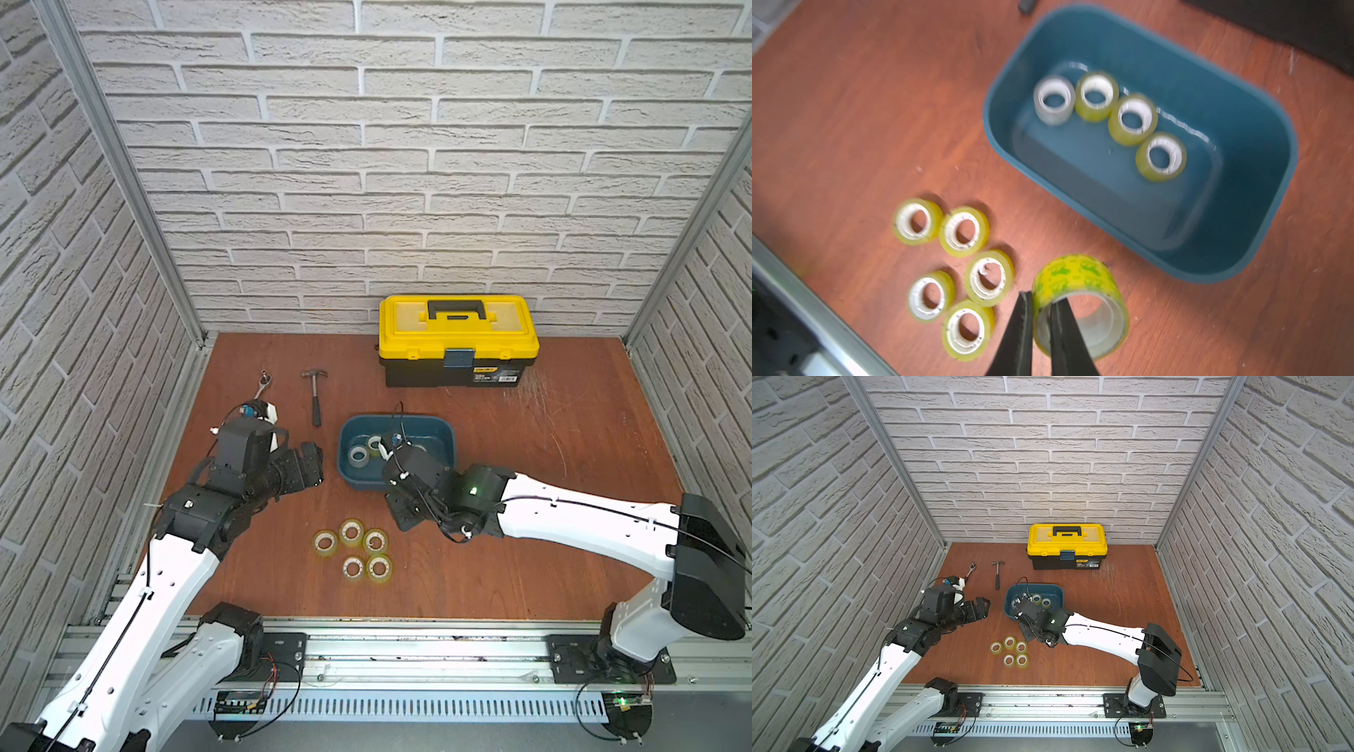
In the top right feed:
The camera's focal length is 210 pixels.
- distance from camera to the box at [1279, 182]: 16.4 centimeters
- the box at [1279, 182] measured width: 16.7 centimeters
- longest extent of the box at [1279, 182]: 24.7 centimeters
